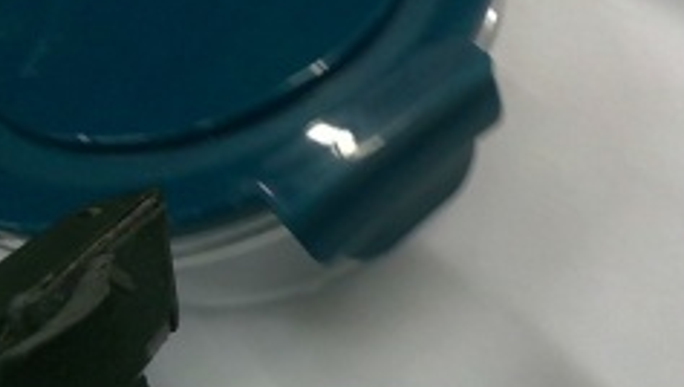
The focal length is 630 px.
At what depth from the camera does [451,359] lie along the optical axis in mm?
159

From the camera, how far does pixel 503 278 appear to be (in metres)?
0.167

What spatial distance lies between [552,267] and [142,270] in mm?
117

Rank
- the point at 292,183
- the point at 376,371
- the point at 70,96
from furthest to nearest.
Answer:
the point at 376,371, the point at 70,96, the point at 292,183

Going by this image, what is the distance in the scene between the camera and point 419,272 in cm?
17.5

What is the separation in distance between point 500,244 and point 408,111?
0.072 meters

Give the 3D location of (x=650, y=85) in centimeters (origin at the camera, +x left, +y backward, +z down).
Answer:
(-9.9, -18.8, -3.5)

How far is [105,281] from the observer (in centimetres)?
7.4

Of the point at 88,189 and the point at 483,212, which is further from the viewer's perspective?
the point at 483,212

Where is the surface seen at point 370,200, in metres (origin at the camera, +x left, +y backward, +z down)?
(-0.006, -0.115, 0.001)

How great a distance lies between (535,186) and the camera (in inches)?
7.08

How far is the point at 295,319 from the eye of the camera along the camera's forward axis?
0.578 feet

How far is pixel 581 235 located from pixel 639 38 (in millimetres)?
79

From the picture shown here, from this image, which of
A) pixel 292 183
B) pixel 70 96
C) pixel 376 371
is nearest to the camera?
pixel 292 183

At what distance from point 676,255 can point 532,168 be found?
47mm

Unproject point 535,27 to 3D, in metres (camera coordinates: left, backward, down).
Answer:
(-0.069, -0.214, -0.059)

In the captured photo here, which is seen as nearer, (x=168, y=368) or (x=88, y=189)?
(x=88, y=189)

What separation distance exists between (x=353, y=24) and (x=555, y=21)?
0.367 feet

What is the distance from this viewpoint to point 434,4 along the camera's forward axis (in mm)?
134

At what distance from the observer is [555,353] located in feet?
0.501

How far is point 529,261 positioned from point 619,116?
0.057 meters

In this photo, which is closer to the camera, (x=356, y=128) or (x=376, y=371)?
(x=356, y=128)

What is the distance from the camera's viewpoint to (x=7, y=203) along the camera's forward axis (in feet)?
0.409
